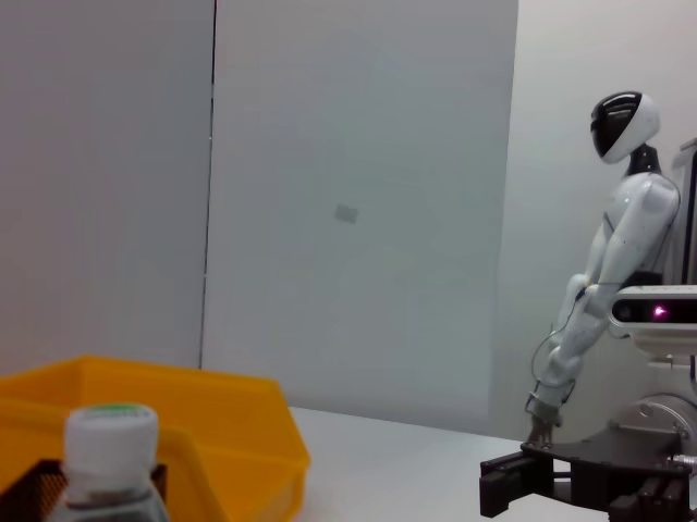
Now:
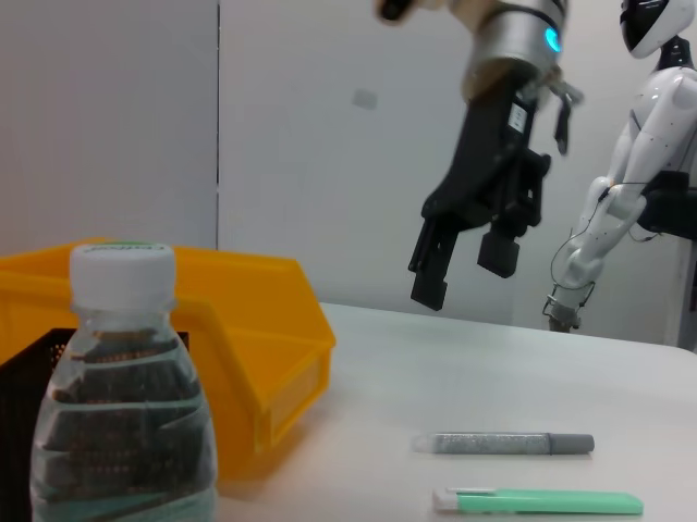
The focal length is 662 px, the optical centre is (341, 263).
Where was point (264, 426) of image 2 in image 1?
out of view
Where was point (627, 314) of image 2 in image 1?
[611, 410]
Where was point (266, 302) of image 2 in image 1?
[244, 422]
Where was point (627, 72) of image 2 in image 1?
[600, 175]
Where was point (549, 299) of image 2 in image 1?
[531, 396]
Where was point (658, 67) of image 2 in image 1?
[628, 173]
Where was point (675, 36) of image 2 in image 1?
[643, 144]
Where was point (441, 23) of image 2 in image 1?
[416, 148]
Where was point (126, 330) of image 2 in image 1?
[111, 491]
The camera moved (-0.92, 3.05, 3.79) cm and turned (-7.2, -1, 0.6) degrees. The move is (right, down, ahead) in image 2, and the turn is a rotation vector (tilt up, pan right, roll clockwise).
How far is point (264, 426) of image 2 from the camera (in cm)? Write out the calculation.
Same point in image 1: out of view, so can't triangulate
Depth by eye ≈ 39.7 cm
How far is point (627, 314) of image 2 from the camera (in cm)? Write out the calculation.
Same point in image 1: (611, 410)
Lens distortion: small
Corrected for the turn = (611, 410) rotated by (7.2, 1, -0.6) degrees = (620, 323)
Disparity in y = 323 − 314 = 9 px, too small to triangulate
Depth by eye ≈ 245.2 cm
